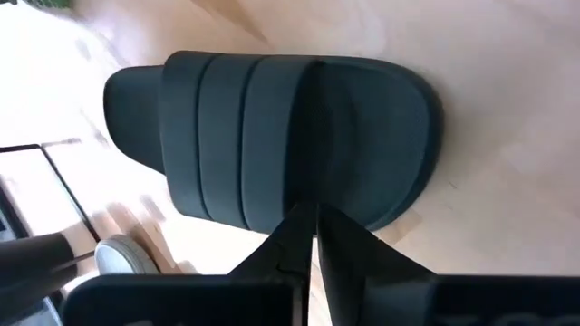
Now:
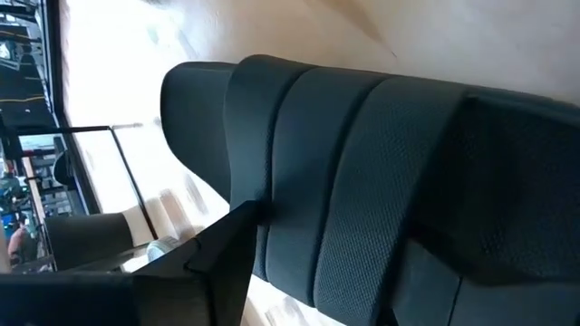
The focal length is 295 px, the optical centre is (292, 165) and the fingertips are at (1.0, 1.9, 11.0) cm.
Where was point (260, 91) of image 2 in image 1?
[185, 78]
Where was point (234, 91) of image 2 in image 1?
[165, 83]
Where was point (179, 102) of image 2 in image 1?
[122, 104]
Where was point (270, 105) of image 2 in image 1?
[193, 88]
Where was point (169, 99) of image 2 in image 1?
[113, 102]
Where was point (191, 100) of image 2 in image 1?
[129, 100]
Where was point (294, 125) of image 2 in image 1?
[208, 97]
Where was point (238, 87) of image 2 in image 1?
[169, 78]
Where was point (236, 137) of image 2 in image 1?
[168, 121]
